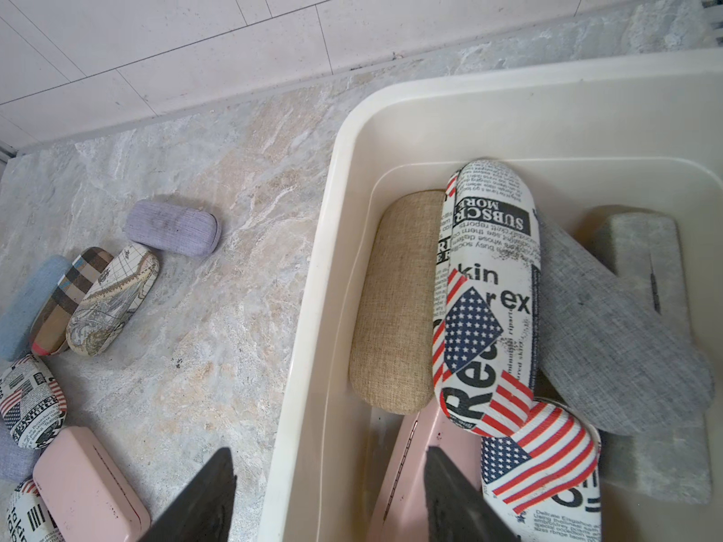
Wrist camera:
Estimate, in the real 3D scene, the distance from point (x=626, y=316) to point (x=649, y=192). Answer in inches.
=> Approximately 3.8 in
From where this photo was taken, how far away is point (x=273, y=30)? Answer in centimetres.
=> Approximately 41.3 cm
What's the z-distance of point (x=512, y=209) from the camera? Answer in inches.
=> Approximately 8.0 in
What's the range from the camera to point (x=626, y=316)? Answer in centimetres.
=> Approximately 18.2 cm
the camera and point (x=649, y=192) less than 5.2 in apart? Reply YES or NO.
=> NO
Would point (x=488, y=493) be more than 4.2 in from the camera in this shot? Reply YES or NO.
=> YES
